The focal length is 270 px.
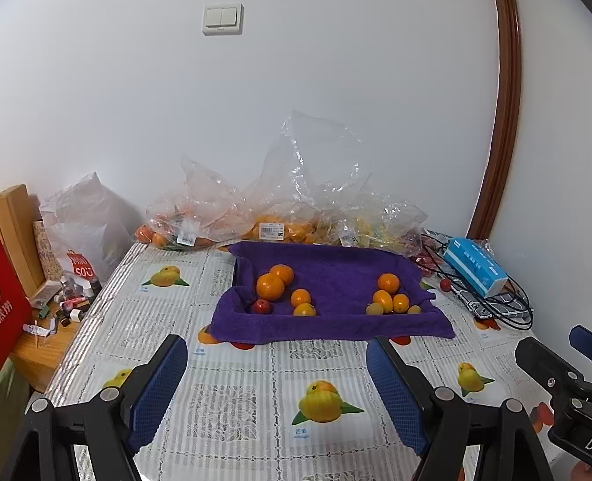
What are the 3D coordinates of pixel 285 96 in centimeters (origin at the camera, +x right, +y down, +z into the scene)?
(-2.0, -33.5, 56.5)

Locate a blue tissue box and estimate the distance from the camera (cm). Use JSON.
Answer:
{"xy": [475, 264], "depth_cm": 50.4}

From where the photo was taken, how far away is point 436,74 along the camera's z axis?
1.797ft

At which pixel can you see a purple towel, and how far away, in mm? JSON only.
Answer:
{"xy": [339, 278], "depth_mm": 506}

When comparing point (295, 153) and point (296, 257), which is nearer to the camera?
point (295, 153)

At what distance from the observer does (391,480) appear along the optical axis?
0.617ft

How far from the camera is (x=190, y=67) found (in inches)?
19.73

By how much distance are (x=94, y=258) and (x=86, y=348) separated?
32.3 cm

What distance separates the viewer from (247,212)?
48.5cm

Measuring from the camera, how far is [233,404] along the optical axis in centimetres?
26.0

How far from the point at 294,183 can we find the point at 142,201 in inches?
17.89

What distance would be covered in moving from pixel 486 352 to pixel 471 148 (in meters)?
0.580

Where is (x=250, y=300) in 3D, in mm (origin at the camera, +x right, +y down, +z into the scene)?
(-71, 93, 411)

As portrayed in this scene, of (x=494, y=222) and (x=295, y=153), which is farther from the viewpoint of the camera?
(x=494, y=222)

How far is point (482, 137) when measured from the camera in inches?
24.99

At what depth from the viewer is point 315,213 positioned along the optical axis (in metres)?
0.588

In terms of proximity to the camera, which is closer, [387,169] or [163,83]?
[163,83]

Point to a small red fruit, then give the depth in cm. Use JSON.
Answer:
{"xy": [262, 307], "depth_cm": 39.0}

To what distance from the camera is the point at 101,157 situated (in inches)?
22.10

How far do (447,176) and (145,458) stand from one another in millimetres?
889
